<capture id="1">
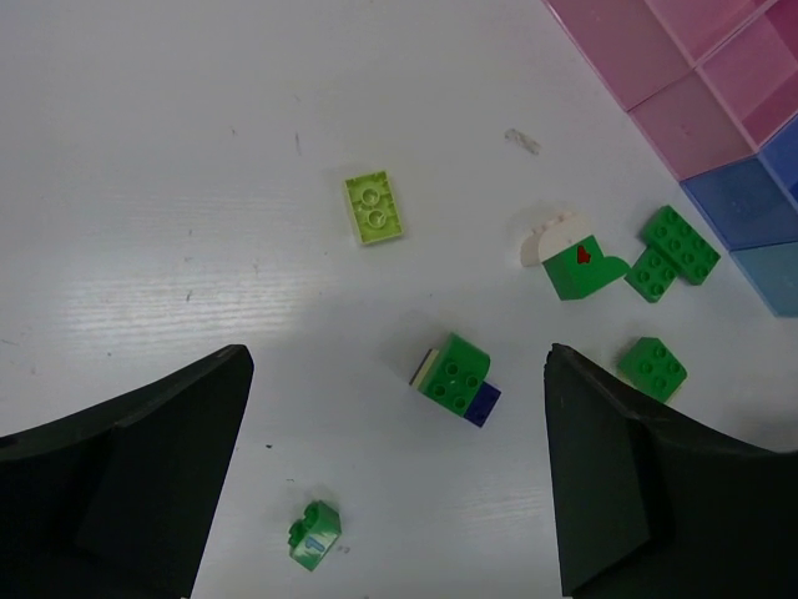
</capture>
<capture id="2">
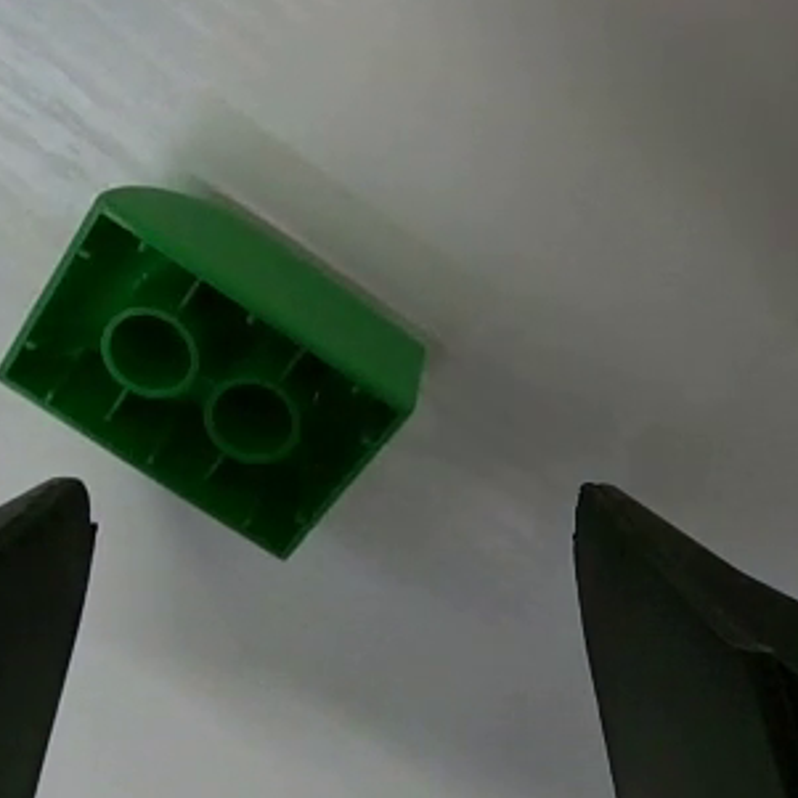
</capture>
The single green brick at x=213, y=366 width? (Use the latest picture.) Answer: Somewhere near 4.7 centimetres.
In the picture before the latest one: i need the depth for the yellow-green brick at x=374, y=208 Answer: The camera is 35.4 centimetres from the yellow-green brick at x=374, y=208.
